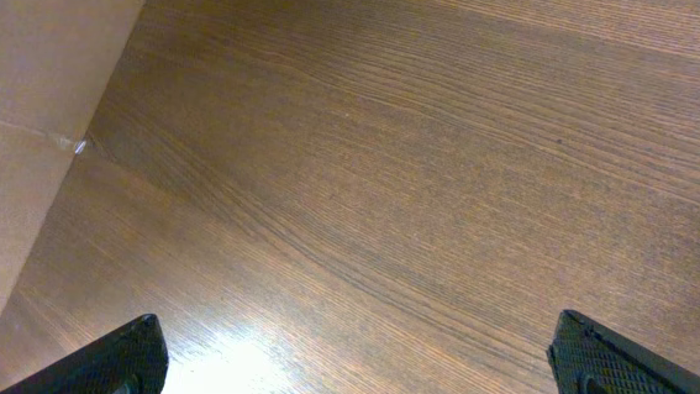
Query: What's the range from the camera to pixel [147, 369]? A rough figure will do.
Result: About 9 cm
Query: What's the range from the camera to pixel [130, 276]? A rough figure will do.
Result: About 46 cm
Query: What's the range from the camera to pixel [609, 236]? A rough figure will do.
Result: About 29 cm
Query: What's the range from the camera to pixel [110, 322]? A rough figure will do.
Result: About 46 cm
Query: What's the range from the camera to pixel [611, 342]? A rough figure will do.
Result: About 7 cm
